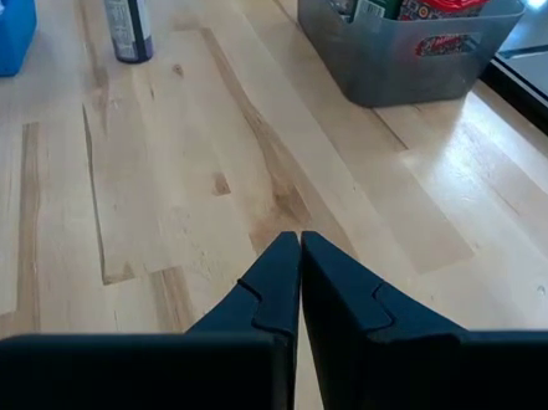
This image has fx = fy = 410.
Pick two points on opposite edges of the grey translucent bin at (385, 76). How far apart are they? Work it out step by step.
Actual size ≈ 18.2 cm
Opposite edges: (305, 34), (505, 36)
Size in pixels = √((505 − 305)² + (36 − 34)²) = 200 px
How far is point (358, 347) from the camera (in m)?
0.062
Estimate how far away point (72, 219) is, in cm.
25.2
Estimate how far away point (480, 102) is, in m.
0.366
